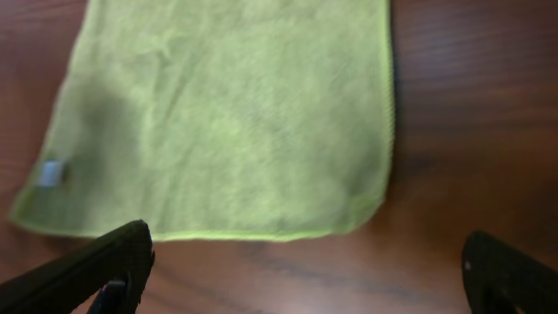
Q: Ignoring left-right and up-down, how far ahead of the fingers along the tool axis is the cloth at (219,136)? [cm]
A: 11.6
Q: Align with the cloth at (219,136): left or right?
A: left
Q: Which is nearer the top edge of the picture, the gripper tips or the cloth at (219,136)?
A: the cloth at (219,136)
